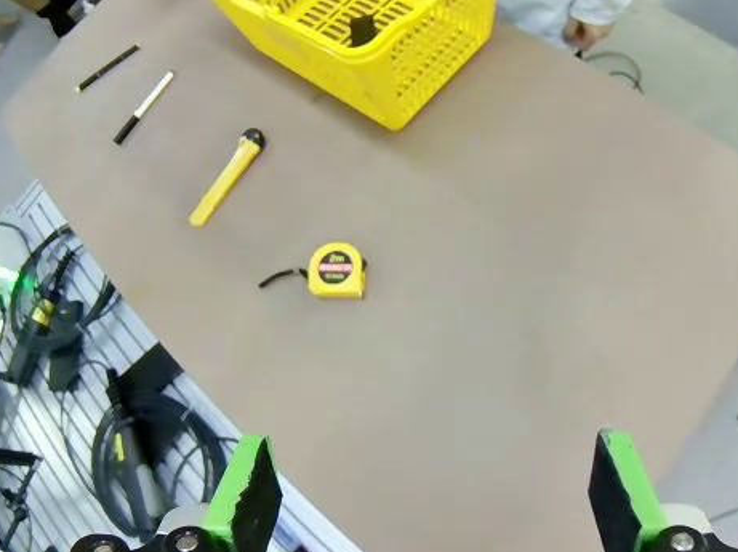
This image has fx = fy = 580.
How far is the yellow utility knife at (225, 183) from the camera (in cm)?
73.0
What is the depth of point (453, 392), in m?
0.569
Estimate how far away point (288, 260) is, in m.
0.649
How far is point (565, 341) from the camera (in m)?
0.569
